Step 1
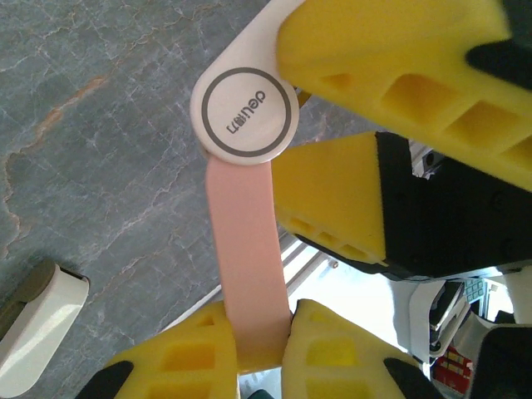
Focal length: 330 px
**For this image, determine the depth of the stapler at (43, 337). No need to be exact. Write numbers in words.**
Seven inches

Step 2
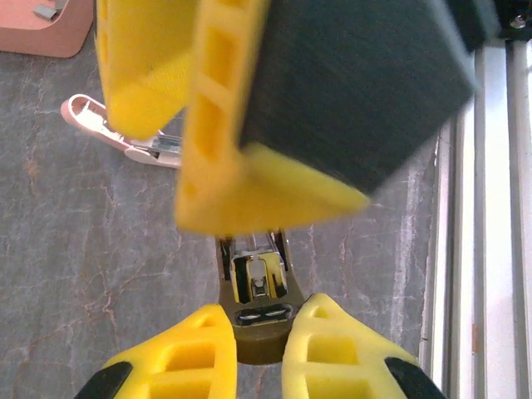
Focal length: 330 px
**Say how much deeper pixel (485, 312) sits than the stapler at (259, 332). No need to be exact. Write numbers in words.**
Seven inches

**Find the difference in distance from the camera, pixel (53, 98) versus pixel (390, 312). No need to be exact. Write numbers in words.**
Three inches

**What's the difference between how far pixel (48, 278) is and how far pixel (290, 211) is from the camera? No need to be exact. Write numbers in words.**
Eight inches

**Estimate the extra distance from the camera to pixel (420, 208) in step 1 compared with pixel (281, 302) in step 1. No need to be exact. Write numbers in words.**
Two inches

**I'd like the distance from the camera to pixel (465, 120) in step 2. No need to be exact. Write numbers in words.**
Twelve inches

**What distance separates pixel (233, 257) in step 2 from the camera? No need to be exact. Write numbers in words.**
Four inches

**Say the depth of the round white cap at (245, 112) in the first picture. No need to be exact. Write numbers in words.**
Three inches

